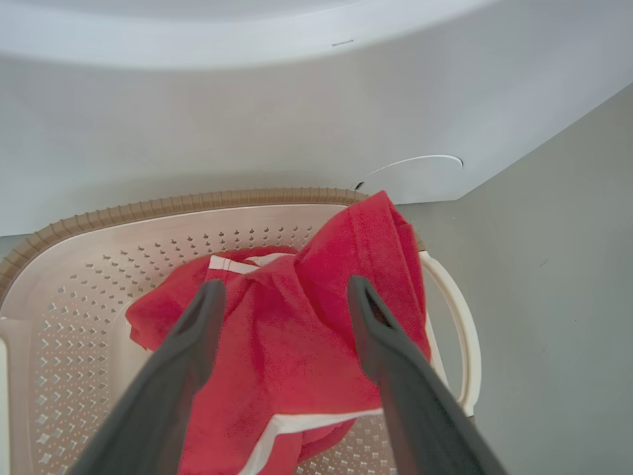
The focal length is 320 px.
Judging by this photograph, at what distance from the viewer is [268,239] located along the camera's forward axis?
0.272 meters

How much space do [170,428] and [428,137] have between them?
0.858 ft

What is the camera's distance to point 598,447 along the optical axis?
0.391 m

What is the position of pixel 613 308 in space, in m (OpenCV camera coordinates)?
(0.404, 0.096, 0.447)

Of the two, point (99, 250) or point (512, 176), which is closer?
point (99, 250)

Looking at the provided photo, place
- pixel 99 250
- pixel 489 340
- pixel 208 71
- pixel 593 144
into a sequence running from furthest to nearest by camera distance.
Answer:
1. pixel 593 144
2. pixel 489 340
3. pixel 99 250
4. pixel 208 71

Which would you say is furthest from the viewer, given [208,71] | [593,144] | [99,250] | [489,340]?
[593,144]

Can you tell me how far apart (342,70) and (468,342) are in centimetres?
17.9

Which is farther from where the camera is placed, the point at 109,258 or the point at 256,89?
the point at 109,258

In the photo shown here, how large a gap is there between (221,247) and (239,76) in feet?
0.483

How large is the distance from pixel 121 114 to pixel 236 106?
61 mm

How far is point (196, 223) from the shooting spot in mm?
227

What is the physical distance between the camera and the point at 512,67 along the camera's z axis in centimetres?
19.6

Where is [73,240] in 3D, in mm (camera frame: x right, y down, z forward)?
(-156, 2, 194)

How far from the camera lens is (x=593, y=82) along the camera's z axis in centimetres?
23.2

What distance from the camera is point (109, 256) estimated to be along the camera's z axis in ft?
0.738

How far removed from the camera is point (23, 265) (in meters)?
0.182

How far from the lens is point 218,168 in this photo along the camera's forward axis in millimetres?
235

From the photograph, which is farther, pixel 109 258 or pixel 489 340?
pixel 489 340

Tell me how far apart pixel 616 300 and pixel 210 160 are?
1.823 feet

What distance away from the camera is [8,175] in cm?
19.0

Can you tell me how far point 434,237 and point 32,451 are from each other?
421mm

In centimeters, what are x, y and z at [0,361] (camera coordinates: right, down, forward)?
(-18.4, 7.3, 17.0)
